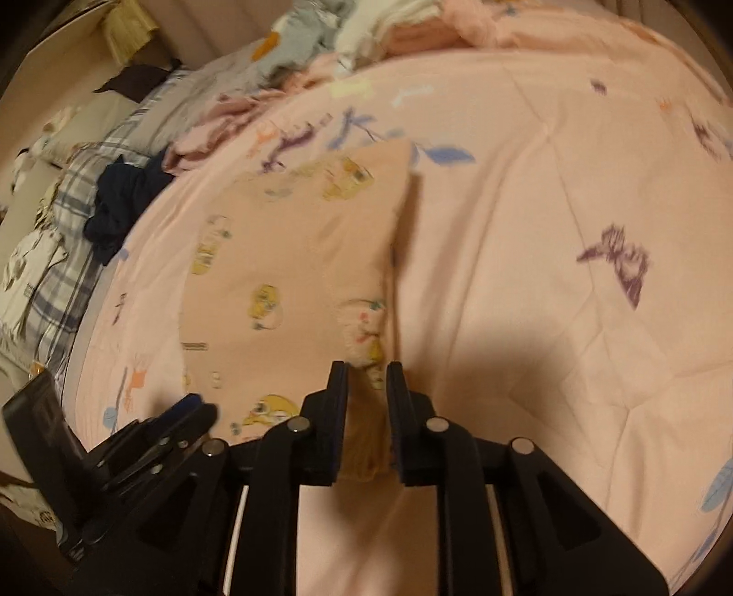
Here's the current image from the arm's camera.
If you measured straight from the garment at (283, 256) to the spot at pixel (384, 320) with a ruler, what would you get in centimeters?
6.9

Of the garment at (283, 256) and the spot at pixel (346, 115), which has the smaller depth?
garment at (283, 256)

distance from camera to the spot at pixel (448, 458) in centimeters?
6.2

Depth estimate for the spot at pixel (282, 254), please. I need it in centimeters.
15.4

how far is it the spot at pixel (346, 115) to the spot at pixel (448, 458)
I need it in centimeters.
35.3

Is the distance from the camera to the spot at pixel (384, 320) greater than the distance to the spot at pixel (418, 163)?
no

the spot at pixel (329, 203) vs the spot at pixel (301, 71), which is further away
spot at pixel (301, 71)

